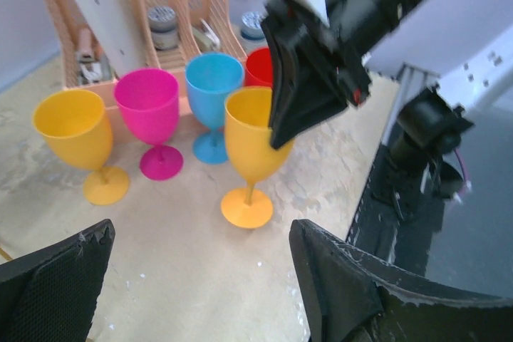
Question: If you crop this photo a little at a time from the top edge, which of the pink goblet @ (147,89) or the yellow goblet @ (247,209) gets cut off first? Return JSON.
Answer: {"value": "the pink goblet"}

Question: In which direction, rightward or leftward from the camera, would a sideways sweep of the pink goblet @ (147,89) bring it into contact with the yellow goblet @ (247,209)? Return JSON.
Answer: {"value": "rightward"}

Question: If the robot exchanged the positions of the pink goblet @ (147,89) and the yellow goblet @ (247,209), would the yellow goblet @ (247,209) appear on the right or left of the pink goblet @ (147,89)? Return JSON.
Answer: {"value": "left"}

